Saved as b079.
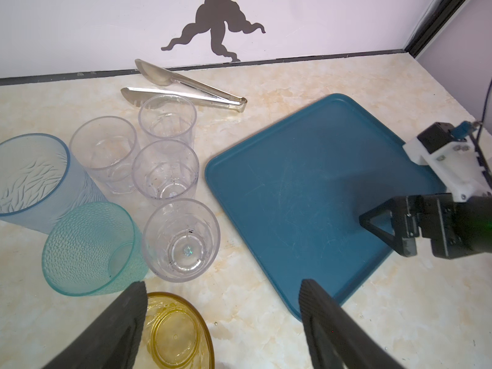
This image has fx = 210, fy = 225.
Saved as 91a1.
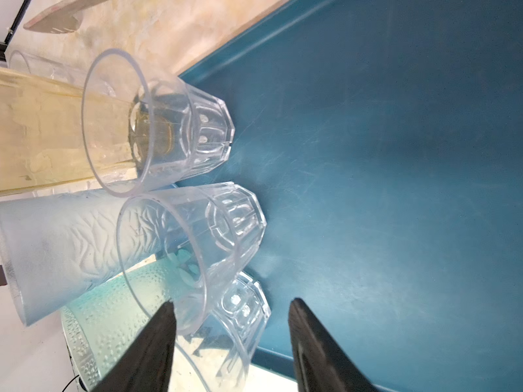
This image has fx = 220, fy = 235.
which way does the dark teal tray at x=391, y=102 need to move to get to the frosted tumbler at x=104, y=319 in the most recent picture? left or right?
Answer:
left
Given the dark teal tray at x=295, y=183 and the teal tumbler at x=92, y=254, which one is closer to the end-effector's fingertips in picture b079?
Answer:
teal tumbler
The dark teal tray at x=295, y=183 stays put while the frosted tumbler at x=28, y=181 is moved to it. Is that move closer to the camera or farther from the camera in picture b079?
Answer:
farther
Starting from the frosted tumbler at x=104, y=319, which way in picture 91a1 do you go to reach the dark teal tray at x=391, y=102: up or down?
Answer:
up
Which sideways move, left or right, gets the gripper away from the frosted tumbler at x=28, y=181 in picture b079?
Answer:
right
